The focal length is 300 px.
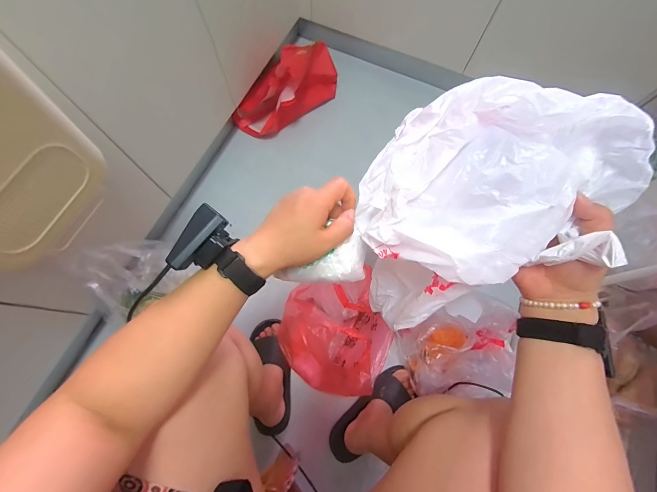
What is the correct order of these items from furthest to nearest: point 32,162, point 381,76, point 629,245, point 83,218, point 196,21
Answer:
point 381,76
point 196,21
point 629,245
point 83,218
point 32,162

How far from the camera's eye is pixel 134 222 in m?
0.731

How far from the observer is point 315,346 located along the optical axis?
656mm

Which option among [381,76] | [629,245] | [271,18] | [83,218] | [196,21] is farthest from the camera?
[381,76]

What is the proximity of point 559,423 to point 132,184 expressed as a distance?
853mm

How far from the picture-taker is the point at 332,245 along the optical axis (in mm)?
319

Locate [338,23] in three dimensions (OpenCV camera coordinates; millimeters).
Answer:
(41, -868, 1163)

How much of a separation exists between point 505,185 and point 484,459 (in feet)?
0.996

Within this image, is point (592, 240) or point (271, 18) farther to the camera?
point (271, 18)

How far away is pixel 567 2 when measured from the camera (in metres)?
0.885

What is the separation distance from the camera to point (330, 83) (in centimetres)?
110.1

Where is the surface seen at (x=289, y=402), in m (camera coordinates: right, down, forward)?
(-0.106, 0.424, 0.806)

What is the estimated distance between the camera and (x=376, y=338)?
69.4 centimetres

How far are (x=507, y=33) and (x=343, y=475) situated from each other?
1.462m

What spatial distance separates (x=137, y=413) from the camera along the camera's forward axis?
0.267m

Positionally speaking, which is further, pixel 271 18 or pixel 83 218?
pixel 271 18

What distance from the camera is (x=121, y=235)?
0.715 metres

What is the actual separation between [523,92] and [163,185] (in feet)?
2.815

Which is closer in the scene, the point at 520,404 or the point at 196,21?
the point at 520,404

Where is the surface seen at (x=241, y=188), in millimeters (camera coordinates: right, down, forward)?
(-326, -214, 1113)

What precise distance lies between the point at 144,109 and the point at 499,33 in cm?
116.2

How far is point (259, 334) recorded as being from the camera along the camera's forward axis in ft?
2.733

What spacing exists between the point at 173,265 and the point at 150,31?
648 millimetres
